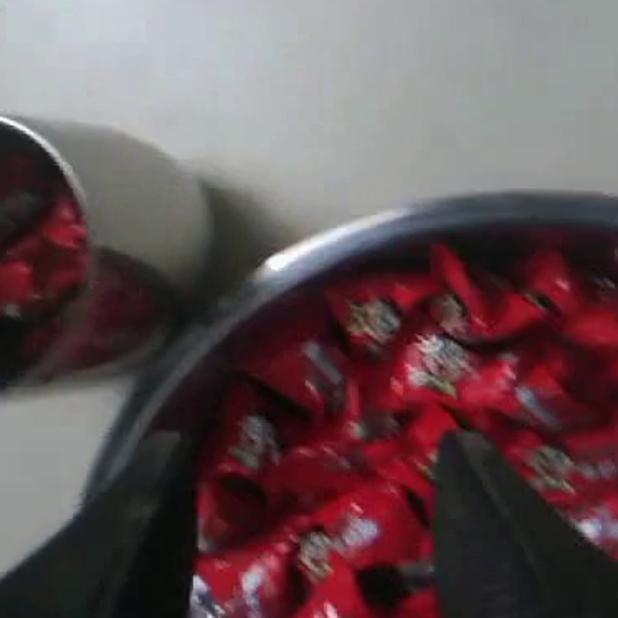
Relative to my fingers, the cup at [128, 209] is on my left.
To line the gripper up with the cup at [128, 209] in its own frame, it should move 4.2 centimetres left and 2.1 centimetres up.
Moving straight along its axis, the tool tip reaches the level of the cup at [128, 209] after 7.5 centimetres.
